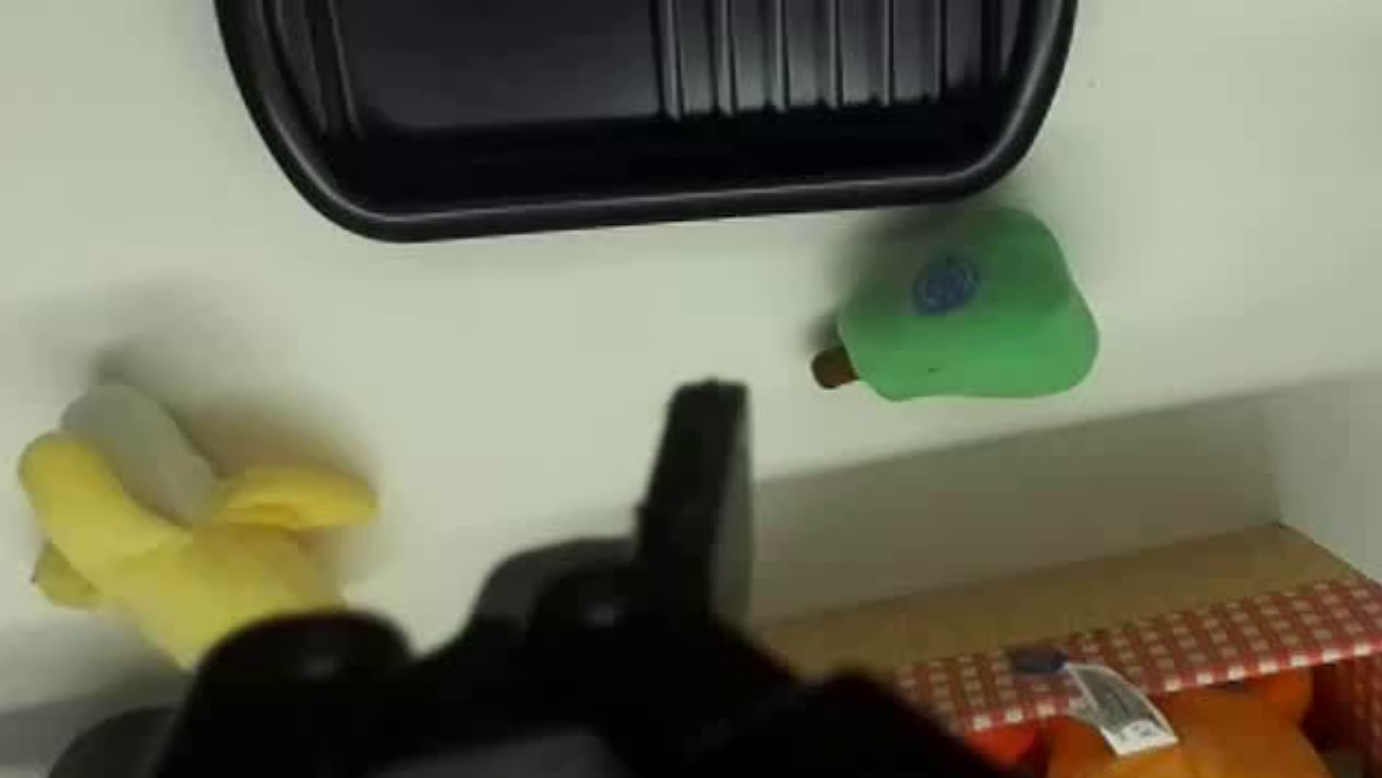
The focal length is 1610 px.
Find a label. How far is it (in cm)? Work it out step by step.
Location: (1107, 706)
Opposite edges: (1064, 668), (1160, 748)
Size in the image = √((1160 - 1064)² + (748 - 668)²) = 125 px
Actual size ≈ 3.9 cm
Depth = focal length · actual size / size in the image = 1610 · 3.9 / 125 = 50.2 cm
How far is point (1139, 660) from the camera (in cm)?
53.8
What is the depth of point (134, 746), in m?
0.570
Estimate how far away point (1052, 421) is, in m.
0.597
